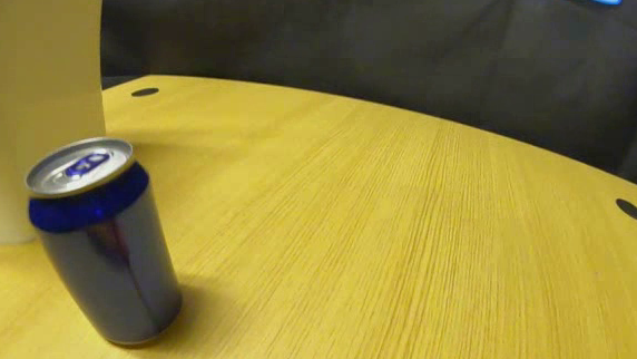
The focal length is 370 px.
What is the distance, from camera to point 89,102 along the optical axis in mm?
303

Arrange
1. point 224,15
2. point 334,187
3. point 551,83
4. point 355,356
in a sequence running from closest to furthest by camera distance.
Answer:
point 355,356 < point 334,187 < point 551,83 < point 224,15

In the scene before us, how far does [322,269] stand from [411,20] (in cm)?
54.7

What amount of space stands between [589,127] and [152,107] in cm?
76.5

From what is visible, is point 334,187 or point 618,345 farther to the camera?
point 334,187

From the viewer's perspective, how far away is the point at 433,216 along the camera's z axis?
32.3 centimetres

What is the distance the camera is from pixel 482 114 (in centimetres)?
62.3

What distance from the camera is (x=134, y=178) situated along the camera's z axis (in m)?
0.148

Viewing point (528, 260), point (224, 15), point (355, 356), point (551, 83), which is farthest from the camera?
point (224, 15)

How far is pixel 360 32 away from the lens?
62.6 cm

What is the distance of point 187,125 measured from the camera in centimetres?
48.8

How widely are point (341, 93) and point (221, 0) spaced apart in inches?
13.29

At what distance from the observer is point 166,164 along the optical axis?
37.9 centimetres

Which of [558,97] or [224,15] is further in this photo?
[224,15]

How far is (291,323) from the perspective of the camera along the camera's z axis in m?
0.197

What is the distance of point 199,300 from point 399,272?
0.138 meters

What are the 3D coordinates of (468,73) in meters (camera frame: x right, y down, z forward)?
(0.258, -0.228, 0.596)

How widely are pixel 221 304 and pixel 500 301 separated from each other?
0.636 ft

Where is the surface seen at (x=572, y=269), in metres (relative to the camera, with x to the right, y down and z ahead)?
(0.235, 0.078, 0.271)

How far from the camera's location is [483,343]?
7.48 inches

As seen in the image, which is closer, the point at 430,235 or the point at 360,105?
the point at 430,235

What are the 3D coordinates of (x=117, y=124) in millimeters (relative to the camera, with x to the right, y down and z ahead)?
(-299, -111, 495)

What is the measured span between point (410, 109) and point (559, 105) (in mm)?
283
